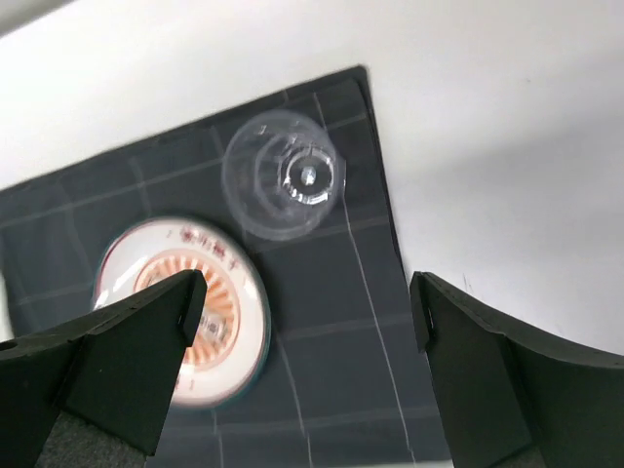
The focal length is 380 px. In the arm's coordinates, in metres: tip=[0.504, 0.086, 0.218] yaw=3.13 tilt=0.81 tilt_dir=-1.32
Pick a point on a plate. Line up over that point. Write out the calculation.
Plate: pixel (224, 360)
Going straight down, the gripper lands at: (373, 232)
Offset right in the image: about -0.146 m
Offset up in the image: about -0.135 m
Image right, in the arm's axes = (cos(yaw), sin(yaw)) = (cos(3.13), sin(3.13)) = (-1.000, 0.012)
Image up, in the arm's axes = (-sin(yaw), cos(yaw)) = (-0.012, -1.000)
Move = offset right * image right + offset up * image up = -0.146 * (-1.000, 0.012) + (-0.135) * (-0.012, -1.000) = (0.148, 0.133) m
Goal = tip + move = (0.504, 0.086) + (0.148, 0.133) = (0.652, 0.219) m
Distance to move = sqrt(0.148^2 + 0.133^2) = 0.199 m
Lined up before the move (within 0.02 m)? 0.199 >= 0.02, so no
